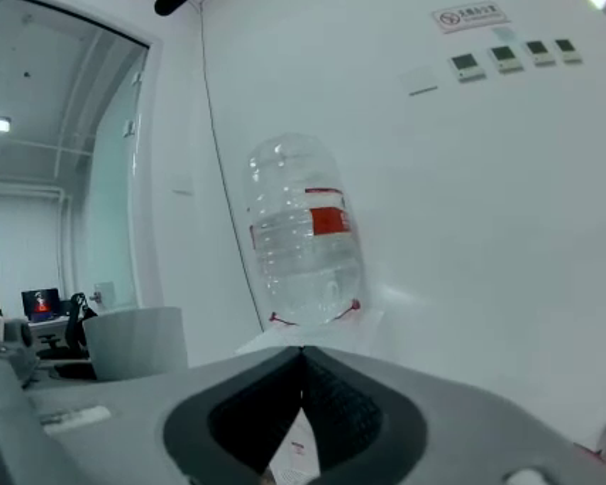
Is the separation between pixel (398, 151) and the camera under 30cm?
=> No.
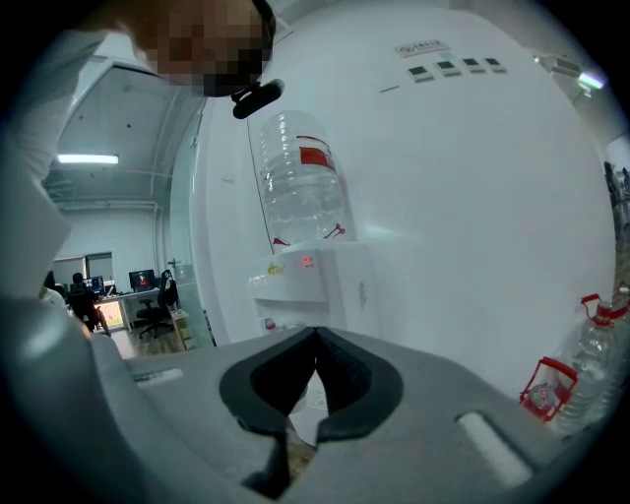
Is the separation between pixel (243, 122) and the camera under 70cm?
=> No.
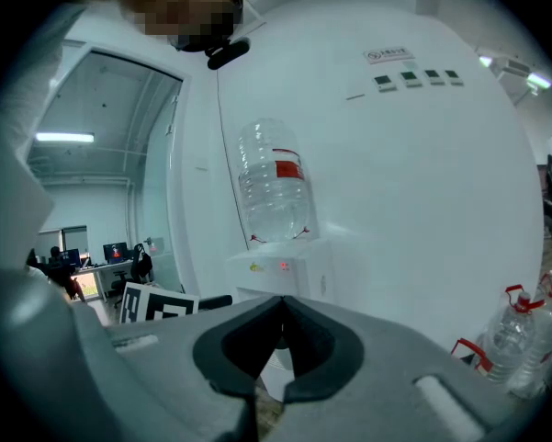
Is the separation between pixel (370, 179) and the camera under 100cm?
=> Yes.
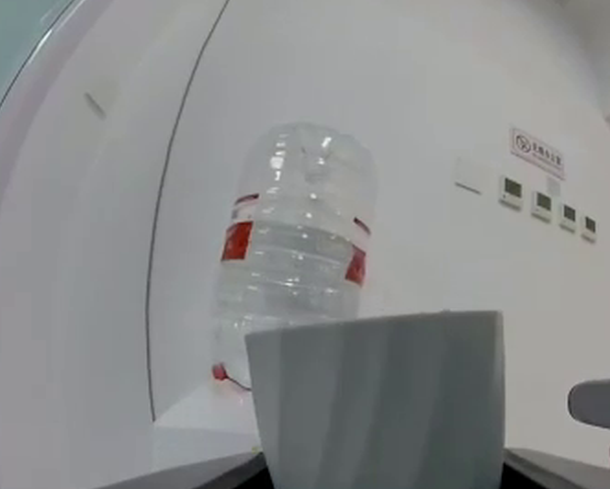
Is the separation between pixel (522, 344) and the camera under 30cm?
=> No.
